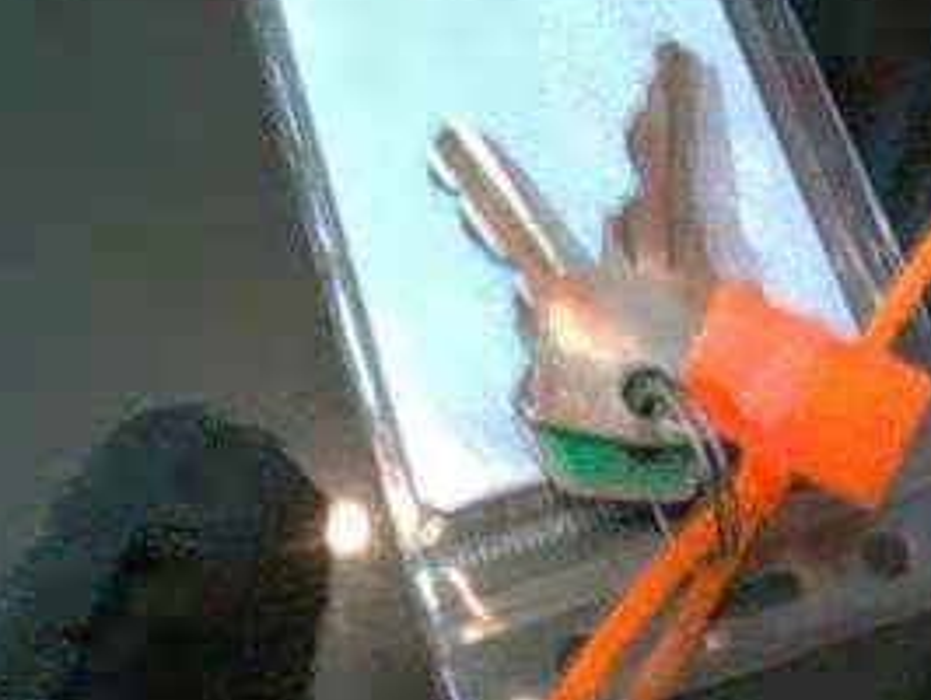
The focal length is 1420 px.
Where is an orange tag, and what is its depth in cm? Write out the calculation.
Position in the image: (827, 407)
Endpoints: (694, 340), (906, 446)
Span in the image = √((906 − 694)² + (446 − 340)²) = 237 px
Physical span ≈ 2.4 cm
Distance from the camera = focal length × physical span ÷ span in the image = 1420 × 2.4 ÷ 237 = 14.4 cm
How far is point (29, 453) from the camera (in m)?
0.164
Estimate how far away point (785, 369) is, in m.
0.146
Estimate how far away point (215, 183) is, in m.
0.176
